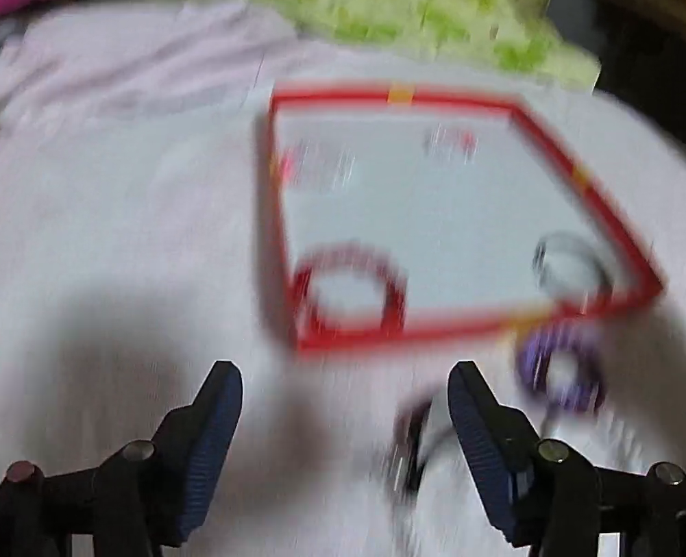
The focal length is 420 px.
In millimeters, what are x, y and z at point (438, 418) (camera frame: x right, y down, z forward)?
(48, 71, 201)

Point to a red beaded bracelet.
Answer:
[349,288]

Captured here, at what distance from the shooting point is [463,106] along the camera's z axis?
39.9cm

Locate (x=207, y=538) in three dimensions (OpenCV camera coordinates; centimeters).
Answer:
(-5.8, 11.2, 14.9)

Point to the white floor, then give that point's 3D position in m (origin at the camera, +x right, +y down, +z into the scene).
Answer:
[436,209], at (0.068, -0.050, 0.299)

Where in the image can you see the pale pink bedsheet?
(67, 217)

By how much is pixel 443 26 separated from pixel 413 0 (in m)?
0.073

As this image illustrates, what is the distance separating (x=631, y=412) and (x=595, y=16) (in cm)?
109.2

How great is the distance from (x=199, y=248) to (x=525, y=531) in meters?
0.243

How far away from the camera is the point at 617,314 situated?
0.798 feet

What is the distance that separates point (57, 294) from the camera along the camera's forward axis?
0.721ft

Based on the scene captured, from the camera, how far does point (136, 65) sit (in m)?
0.393

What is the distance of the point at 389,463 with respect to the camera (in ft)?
0.603

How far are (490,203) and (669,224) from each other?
0.242 meters

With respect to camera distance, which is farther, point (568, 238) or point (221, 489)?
point (568, 238)

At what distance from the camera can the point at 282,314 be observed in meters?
0.235

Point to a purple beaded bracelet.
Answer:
(560, 364)

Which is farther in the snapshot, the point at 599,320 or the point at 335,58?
the point at 335,58

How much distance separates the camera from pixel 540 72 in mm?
581

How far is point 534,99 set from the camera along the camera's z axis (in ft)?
1.691

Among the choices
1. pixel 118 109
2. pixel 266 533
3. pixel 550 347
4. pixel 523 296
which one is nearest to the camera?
pixel 266 533

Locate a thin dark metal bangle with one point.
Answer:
(571, 262)
